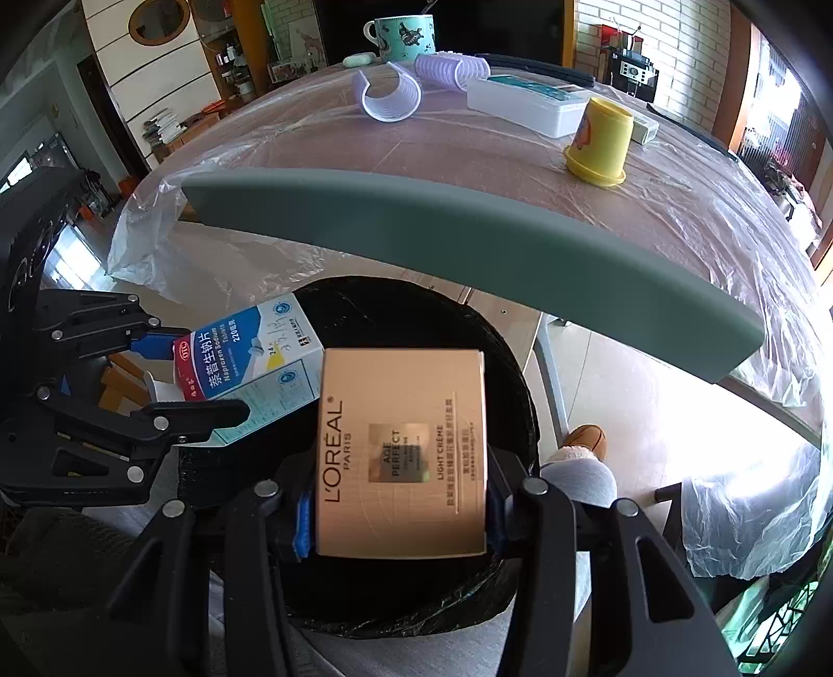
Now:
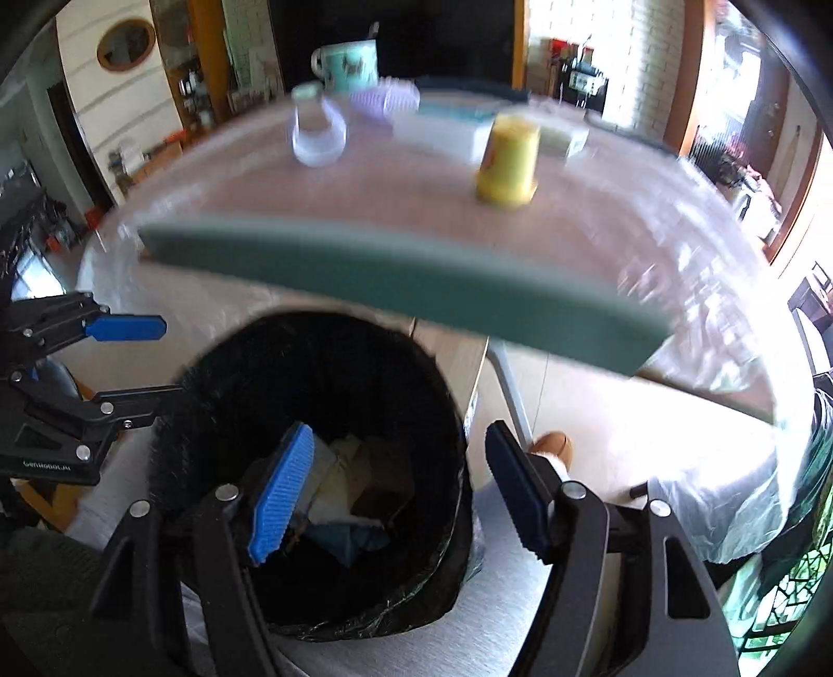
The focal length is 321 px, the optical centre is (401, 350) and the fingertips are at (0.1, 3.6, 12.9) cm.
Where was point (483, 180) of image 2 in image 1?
[574, 159]
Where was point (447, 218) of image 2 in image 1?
[541, 193]
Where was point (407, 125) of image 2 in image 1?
[482, 94]
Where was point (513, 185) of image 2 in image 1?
[608, 167]
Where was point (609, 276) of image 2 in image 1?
[704, 274]
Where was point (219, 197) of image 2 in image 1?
[275, 154]
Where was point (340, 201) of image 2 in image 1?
[418, 164]
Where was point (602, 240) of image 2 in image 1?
[689, 236]
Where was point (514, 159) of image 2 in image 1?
[611, 140]
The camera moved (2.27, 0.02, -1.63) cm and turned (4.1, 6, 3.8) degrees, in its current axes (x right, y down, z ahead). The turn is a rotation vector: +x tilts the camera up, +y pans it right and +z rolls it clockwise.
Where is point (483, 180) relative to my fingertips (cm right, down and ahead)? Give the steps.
Same point in image 1: (574, 159)
Lens distortion: too large to triangulate
Depth: about 15.2 cm
Right of the camera: about 4.4 cm
Down from the camera: about -9.2 cm
From the fingertips = (right, down, depth) - fingertips = (4.4, -9.2, 15.2) - (0.1, 3.6, 12.9) = (4.3, -12.8, 2.3) cm
Between the fingers? no
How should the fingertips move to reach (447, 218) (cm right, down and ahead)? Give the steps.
Same point in image 1: (541, 193)
Lens distortion: too large to triangulate
Depth: about 15.0 cm
Right of the camera: about 2.3 cm
Down from the camera: about -6.6 cm
From the fingertips = (right, down, depth) - fingertips = (2.3, -6.6, 15.0) - (0.1, 3.6, 12.9) = (2.2, -10.2, 2.1) cm
Between the fingers? no
